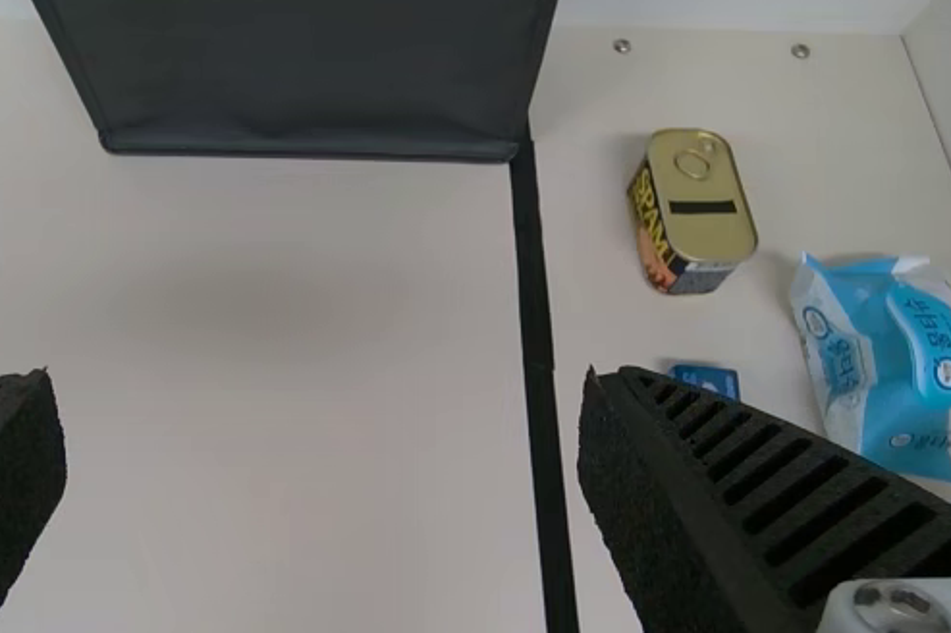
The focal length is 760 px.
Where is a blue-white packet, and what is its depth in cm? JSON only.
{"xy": [890, 348], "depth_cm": 42.1}
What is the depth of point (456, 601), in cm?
41.3
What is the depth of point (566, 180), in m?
0.530
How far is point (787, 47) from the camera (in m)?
0.589
